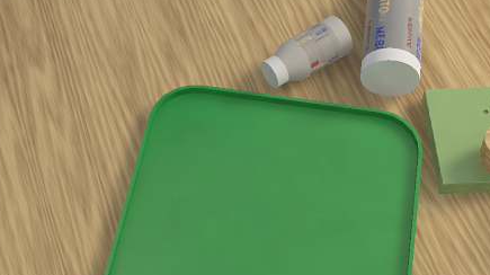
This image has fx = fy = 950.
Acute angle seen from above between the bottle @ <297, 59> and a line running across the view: 35 degrees
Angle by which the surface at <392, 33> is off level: 5 degrees
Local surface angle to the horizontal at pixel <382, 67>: 90 degrees
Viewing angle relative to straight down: 34 degrees
